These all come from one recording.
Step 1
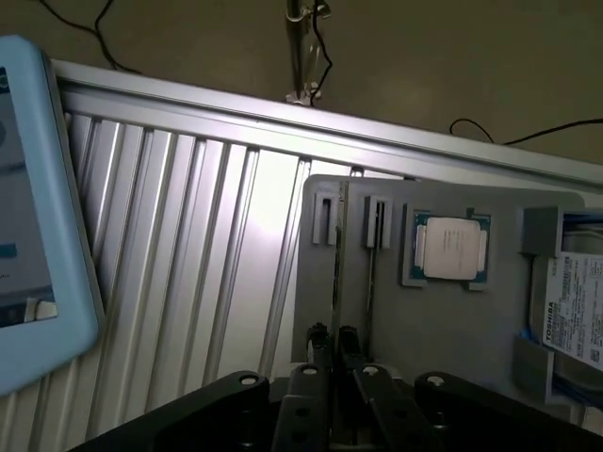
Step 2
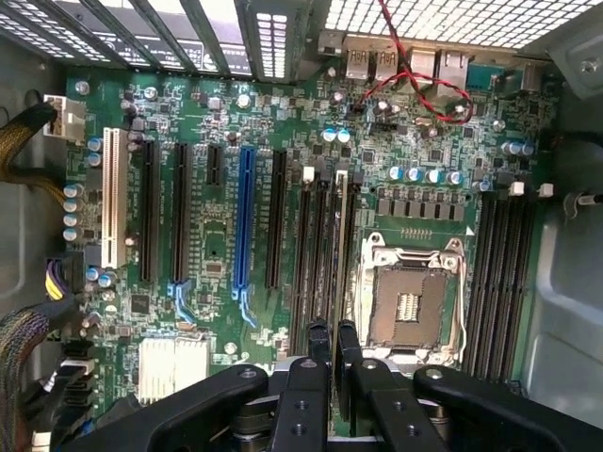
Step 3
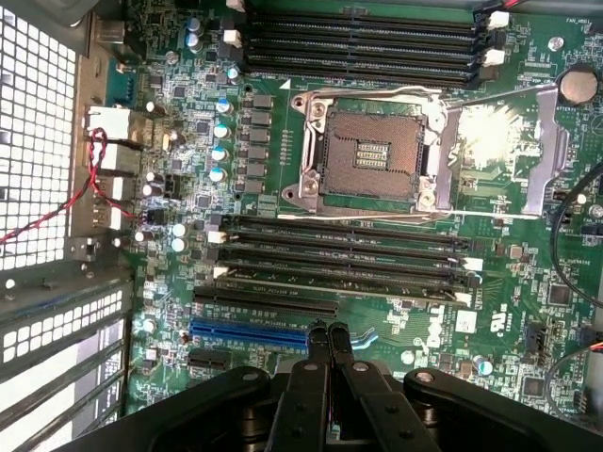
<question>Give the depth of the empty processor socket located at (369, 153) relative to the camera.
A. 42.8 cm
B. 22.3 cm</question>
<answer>B</answer>
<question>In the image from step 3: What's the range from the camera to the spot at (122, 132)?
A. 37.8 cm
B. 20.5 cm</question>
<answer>B</answer>
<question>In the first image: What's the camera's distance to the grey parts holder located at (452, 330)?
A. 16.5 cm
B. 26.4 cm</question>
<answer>B</answer>
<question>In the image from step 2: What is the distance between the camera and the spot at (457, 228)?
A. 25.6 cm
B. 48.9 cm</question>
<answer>A</answer>
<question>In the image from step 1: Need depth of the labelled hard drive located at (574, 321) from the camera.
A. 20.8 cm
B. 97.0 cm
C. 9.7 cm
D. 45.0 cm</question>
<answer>A</answer>
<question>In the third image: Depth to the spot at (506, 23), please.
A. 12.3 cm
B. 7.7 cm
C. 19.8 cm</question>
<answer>C</answer>
